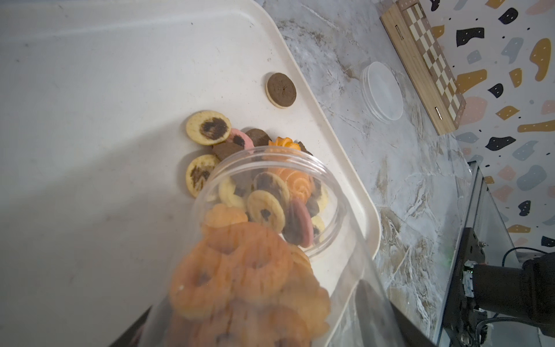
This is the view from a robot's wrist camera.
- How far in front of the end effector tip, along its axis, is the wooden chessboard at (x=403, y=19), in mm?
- 344 mm.
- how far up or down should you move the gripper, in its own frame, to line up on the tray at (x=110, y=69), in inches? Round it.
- 4 in up.
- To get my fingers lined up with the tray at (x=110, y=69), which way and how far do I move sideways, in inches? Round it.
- 4 in left.
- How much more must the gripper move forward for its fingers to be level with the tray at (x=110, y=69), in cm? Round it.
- 7 cm.
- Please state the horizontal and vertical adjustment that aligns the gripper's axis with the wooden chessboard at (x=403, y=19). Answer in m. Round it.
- 0.22 m right; 0.17 m up.
